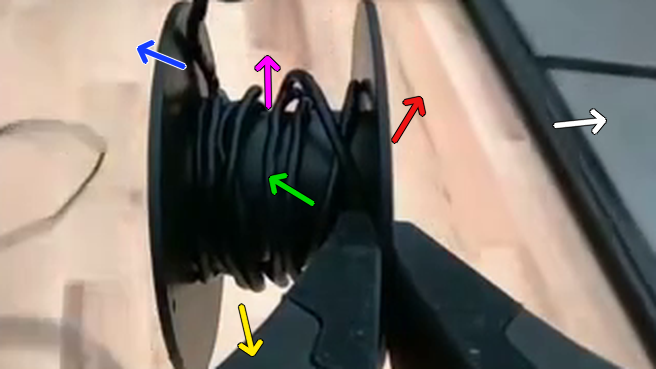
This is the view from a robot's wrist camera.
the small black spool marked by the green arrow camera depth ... 12.1 centimeters
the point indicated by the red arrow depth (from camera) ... 54.2 centimeters
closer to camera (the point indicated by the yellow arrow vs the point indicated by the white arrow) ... the point indicated by the yellow arrow
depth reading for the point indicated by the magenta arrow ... 51.8 centimeters
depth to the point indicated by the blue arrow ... 48.2 centimeters
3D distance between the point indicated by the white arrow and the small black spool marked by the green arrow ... 201.4 centimeters
